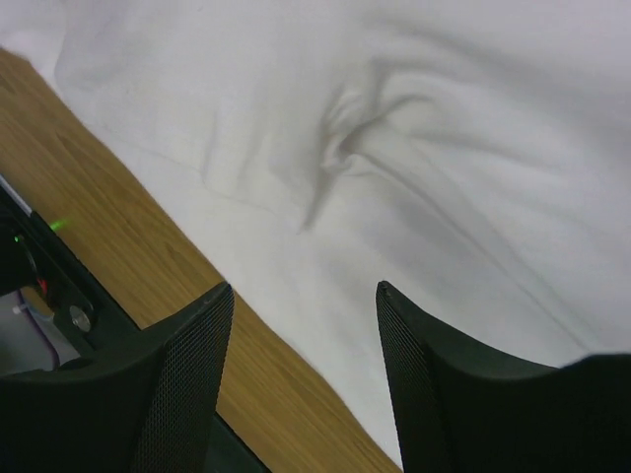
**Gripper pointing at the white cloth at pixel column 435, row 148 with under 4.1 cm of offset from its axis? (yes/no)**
no

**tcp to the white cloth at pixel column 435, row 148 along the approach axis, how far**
About 50 mm, forward only.

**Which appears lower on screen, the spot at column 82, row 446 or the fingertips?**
The spot at column 82, row 446 is lower in the 2D image.

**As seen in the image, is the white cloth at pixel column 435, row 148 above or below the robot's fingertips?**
In the image, the white cloth at pixel column 435, row 148 is above the robot's fingertips.

